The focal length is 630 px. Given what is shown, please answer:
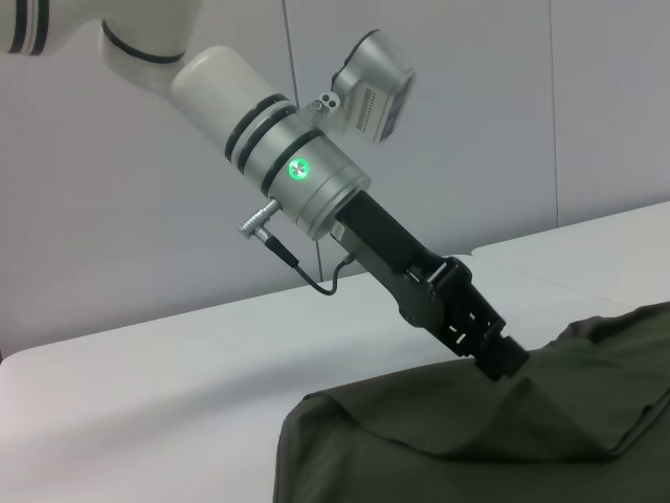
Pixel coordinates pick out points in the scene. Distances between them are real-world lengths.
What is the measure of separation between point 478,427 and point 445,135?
540mm

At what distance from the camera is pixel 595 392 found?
463mm

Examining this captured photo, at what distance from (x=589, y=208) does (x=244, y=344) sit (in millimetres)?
628

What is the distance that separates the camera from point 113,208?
0.761 metres

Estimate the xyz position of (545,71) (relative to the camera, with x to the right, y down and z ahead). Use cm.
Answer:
(29.6, -26.2, 92.4)

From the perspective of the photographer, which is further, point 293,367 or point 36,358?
point 36,358

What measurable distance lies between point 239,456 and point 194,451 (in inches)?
1.52

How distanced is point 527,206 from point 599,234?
111 millimetres

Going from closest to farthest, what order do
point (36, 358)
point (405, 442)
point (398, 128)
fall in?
point (405, 442)
point (36, 358)
point (398, 128)

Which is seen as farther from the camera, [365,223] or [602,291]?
[602,291]

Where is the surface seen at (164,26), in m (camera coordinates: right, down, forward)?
(-0.127, -0.163, 0.461)

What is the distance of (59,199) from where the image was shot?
29.11 inches

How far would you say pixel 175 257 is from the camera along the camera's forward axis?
2.627ft

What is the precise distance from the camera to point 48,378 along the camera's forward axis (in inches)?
25.26

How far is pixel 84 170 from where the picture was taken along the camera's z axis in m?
0.740

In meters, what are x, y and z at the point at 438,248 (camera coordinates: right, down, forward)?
(0.142, -0.006, 0.932)

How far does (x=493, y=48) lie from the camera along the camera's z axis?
0.886 metres

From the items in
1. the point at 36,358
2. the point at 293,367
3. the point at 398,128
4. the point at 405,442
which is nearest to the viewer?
the point at 405,442

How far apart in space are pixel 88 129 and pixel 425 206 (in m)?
0.452

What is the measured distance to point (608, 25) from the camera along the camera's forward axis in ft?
3.098

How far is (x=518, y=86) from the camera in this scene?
0.914 metres

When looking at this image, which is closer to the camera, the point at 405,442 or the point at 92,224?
the point at 405,442

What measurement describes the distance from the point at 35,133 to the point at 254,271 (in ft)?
0.999
